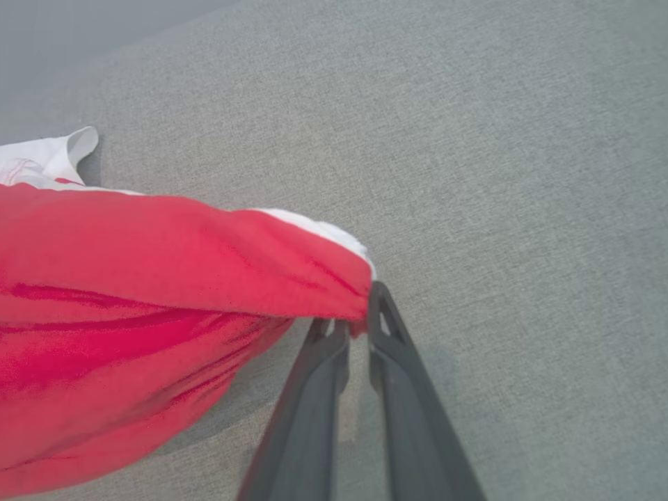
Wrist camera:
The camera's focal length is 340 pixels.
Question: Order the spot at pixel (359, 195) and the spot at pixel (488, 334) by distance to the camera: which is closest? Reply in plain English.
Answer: For the spot at pixel (359, 195) versus the spot at pixel (488, 334), closer to the camera is the spot at pixel (488, 334).

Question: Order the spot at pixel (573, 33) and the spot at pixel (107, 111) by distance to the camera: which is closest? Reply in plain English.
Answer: For the spot at pixel (573, 33) versus the spot at pixel (107, 111), closer to the camera is the spot at pixel (573, 33).

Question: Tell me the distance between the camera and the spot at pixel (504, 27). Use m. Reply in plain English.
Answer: The distance between the lens and the spot at pixel (504, 27) is 0.239 metres.

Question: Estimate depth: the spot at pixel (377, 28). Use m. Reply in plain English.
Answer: The distance between the lens and the spot at pixel (377, 28) is 0.258 metres.

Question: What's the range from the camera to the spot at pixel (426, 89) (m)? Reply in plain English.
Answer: The camera sees the spot at pixel (426, 89) at a depth of 0.229 metres.

